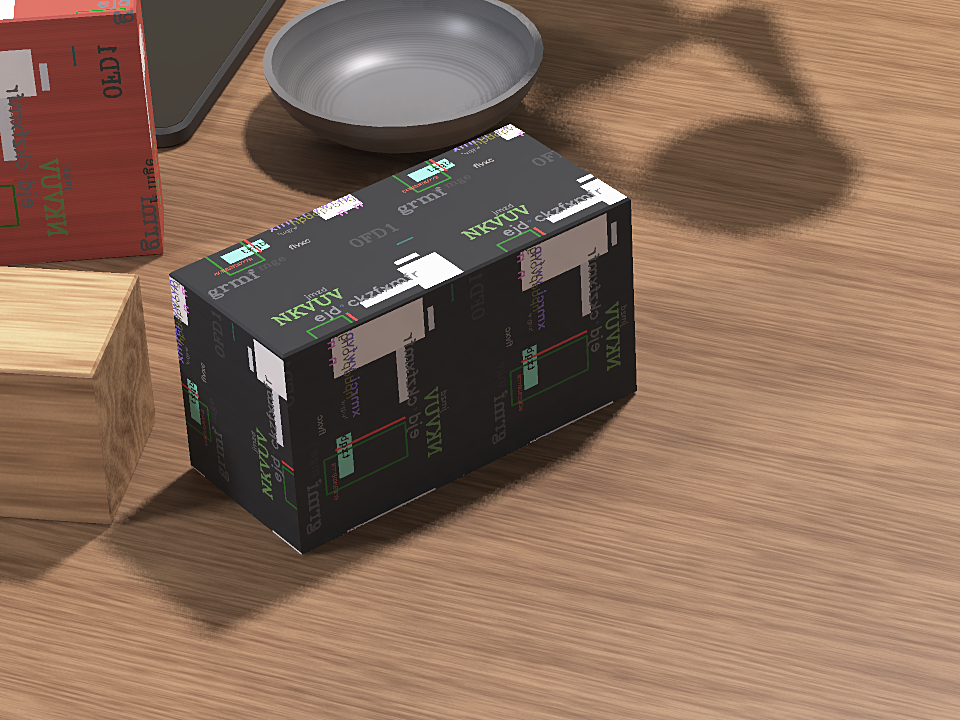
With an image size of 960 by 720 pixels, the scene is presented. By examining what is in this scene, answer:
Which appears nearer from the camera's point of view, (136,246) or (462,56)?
(136,246)

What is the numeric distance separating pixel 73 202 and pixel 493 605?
0.784ft

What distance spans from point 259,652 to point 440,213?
0.149 meters

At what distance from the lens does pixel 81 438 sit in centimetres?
113.3

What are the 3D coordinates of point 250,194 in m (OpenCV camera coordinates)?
(-0.078, -0.057, 1.304)

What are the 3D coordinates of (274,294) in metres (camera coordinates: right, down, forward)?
(-0.060, -0.019, 1.120)

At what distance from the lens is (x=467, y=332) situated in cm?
113.6

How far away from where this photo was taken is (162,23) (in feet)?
4.556

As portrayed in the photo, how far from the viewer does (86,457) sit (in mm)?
1137

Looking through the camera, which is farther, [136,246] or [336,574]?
[136,246]

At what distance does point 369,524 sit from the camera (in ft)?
3.757

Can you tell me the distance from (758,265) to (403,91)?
0.166 meters

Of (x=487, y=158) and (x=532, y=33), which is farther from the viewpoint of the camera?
(x=532, y=33)

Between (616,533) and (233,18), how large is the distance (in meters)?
0.335

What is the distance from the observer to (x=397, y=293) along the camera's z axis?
3.664 ft

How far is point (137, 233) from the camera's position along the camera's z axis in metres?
1.269

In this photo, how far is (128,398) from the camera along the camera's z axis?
1.161 metres

